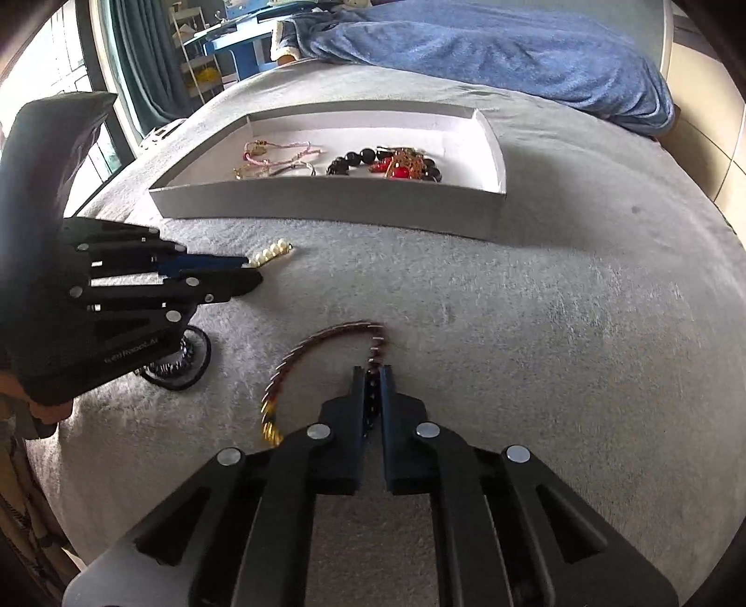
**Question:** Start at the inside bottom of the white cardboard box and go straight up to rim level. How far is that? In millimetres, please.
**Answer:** 33

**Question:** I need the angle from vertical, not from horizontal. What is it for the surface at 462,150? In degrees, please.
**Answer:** 87

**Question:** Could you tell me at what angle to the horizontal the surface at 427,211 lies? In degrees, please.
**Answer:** 87

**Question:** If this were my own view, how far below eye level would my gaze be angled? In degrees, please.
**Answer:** 54

